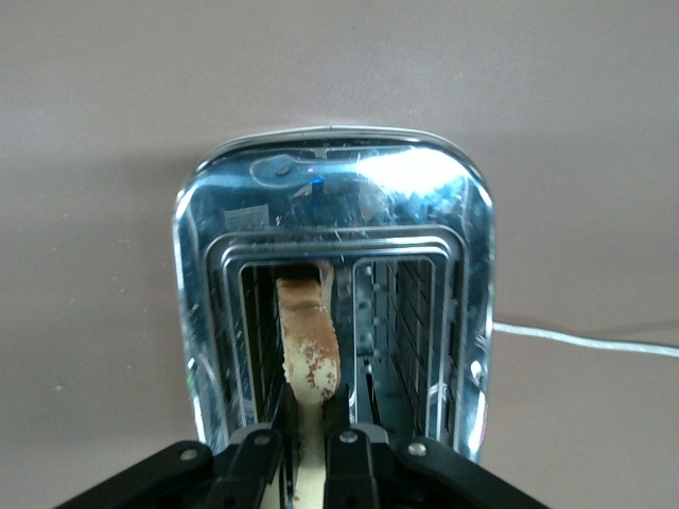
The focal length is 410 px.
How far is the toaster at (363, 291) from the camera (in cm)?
19.3
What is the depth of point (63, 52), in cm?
32.3
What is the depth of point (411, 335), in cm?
24.5
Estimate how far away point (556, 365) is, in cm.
41.8
